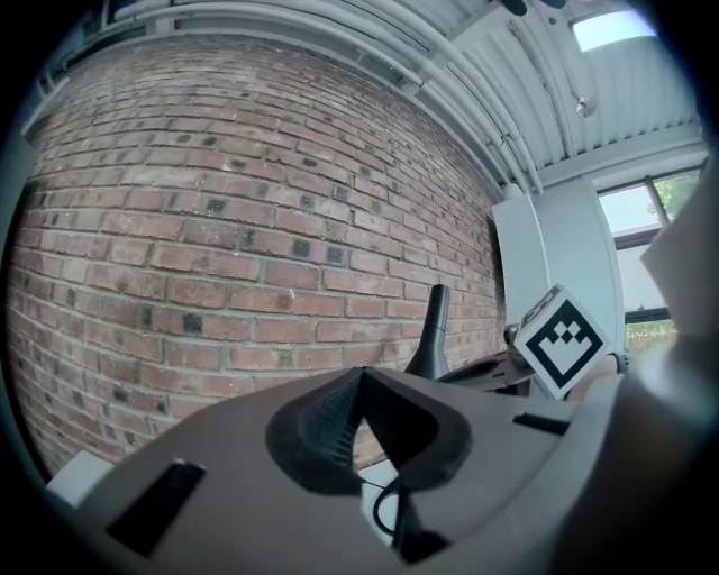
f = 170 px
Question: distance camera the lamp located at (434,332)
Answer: The camera is 30.1cm from the lamp located at (434,332).

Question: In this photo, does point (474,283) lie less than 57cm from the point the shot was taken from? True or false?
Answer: false

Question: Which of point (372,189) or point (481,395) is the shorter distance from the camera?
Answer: Should be point (481,395).

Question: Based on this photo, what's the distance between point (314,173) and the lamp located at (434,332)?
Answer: ~46.5cm

